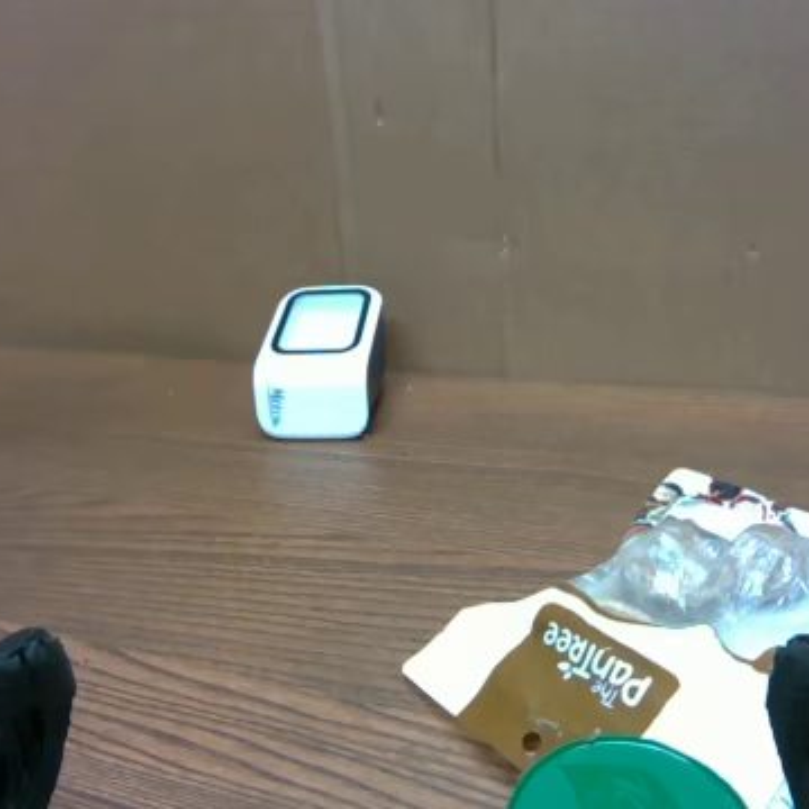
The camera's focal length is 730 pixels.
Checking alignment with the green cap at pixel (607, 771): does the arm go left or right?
right
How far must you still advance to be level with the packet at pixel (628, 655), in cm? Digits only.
15.3
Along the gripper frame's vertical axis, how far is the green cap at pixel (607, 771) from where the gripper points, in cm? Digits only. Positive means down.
9.7
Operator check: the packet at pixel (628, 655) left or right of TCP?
right
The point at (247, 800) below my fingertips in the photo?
yes
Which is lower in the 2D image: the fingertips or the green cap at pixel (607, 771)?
the green cap at pixel (607, 771)
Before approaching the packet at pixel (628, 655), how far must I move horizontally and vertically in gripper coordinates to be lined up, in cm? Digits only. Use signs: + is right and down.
(8.1, 14.3)
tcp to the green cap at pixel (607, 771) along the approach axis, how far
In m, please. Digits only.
0.062
